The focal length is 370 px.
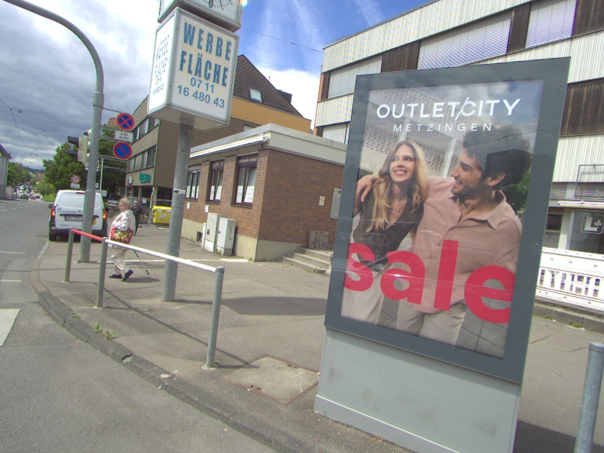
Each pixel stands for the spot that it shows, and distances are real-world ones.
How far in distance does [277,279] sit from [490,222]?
22.5 feet

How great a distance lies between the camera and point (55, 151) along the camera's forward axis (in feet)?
222

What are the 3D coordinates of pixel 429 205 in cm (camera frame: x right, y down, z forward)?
(90, -14, 263)

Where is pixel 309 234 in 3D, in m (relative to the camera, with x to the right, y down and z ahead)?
(0.25, 0.29, 12.87)

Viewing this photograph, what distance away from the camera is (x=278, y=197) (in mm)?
12148

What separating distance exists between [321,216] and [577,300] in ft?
25.7

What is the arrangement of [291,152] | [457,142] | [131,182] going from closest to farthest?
[457,142] < [291,152] < [131,182]

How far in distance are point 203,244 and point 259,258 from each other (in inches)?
166

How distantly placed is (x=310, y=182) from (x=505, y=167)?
10496 millimetres

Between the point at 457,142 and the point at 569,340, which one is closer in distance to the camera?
the point at 457,142

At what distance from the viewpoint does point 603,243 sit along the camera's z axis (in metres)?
13.6

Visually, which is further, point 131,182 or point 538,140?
point 131,182

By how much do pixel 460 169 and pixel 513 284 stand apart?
80 centimetres

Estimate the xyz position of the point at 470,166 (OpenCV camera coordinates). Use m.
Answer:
(1.13, -0.38, 2.49)

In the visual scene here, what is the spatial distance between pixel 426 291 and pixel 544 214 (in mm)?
858

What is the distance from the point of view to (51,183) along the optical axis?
219ft

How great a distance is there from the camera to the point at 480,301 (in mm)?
2420

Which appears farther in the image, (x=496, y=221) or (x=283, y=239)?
(x=283, y=239)

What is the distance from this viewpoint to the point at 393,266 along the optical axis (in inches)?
107

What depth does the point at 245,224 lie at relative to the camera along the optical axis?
12809 millimetres

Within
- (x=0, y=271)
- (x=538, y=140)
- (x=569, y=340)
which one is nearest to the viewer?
(x=538, y=140)

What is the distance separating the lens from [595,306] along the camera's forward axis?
6766 mm

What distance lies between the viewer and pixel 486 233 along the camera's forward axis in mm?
2436
